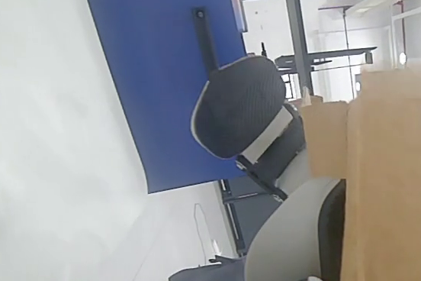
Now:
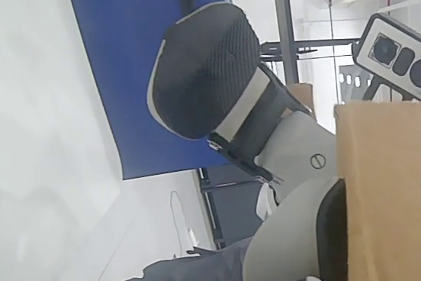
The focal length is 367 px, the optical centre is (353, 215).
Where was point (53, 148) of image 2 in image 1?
[84, 168]
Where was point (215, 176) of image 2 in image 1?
[236, 187]
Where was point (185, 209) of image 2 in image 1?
[209, 220]
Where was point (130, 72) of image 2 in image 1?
[152, 95]
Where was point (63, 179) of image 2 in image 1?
[94, 195]
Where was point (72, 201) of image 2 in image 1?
[102, 215]
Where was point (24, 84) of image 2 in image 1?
[57, 112]
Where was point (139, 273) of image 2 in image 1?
out of view
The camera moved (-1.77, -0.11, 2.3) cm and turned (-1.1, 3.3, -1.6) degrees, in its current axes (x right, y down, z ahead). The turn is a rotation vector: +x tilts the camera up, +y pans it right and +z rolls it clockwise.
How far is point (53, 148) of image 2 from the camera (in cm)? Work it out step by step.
Match in image 1: (84, 168)
Lens distortion: too large to triangulate
Depth ≈ 33.1 cm
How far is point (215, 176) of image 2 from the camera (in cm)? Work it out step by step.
Match in image 1: (236, 187)
Lens distortion: small
Without the rotation = (236, 187) rotated by (1.1, -3.3, 1.6) degrees = (213, 176)
Parallax in x = 213 − 215 = -2 px, too small to triangulate
Depth ≈ 443.8 cm
